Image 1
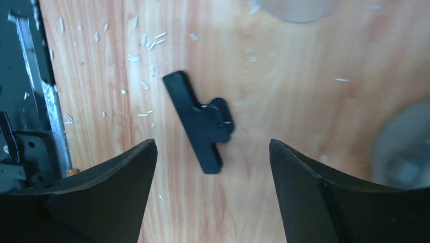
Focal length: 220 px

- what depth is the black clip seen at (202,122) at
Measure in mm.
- 187 millimetres.
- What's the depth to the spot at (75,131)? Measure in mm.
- It's about 215 millimetres away.
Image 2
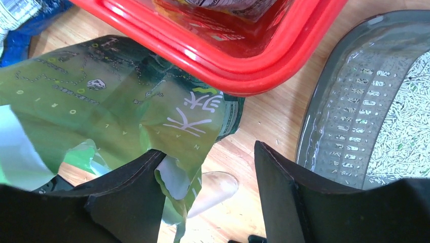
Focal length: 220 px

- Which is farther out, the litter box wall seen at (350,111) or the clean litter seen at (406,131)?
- The clean litter is further away.
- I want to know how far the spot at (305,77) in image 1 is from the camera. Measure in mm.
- The depth is 177 millimetres.
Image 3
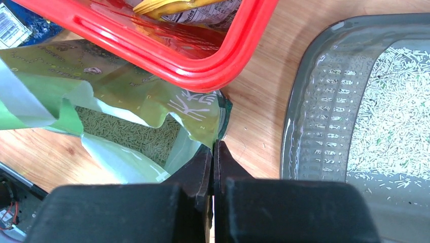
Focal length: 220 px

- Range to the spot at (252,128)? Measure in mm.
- It's 332 millimetres away.
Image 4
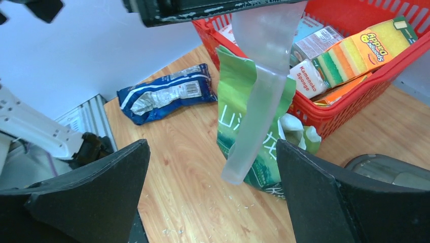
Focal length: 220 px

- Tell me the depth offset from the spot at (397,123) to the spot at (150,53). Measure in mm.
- Roughly 302 millimetres farther from the camera.
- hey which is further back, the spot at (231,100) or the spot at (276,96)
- The spot at (231,100), by depth.
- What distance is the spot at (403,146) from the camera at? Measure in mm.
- Roughly 463 millimetres.
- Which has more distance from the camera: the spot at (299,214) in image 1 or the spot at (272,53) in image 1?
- The spot at (272,53) in image 1 sits farther back.
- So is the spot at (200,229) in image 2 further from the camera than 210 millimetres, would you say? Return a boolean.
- true
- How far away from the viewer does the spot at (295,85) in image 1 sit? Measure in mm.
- I'd say 180 millimetres.
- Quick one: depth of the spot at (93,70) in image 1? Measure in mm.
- Its depth is about 190 millimetres.
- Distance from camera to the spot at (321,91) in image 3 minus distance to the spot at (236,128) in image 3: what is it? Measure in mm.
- That's about -101 millimetres.
